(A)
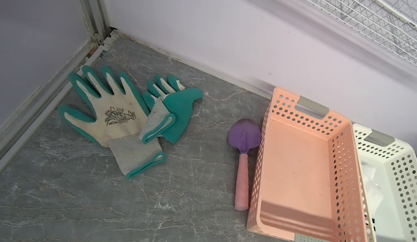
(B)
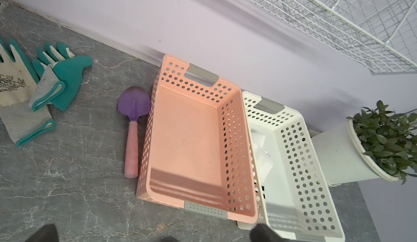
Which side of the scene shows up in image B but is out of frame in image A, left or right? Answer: Right
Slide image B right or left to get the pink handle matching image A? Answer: Right
